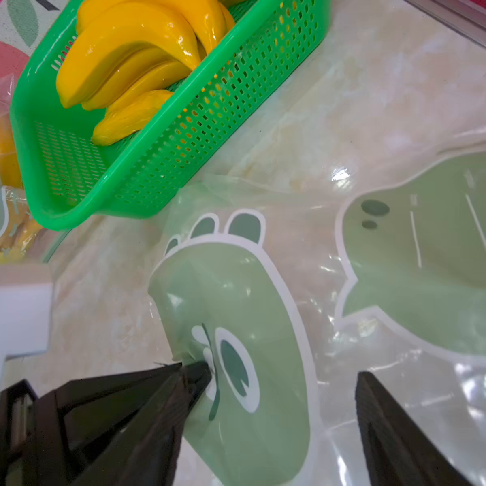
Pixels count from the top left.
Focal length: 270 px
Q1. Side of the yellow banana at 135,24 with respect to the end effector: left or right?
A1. left

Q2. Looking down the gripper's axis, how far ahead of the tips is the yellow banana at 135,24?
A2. 26.3 cm

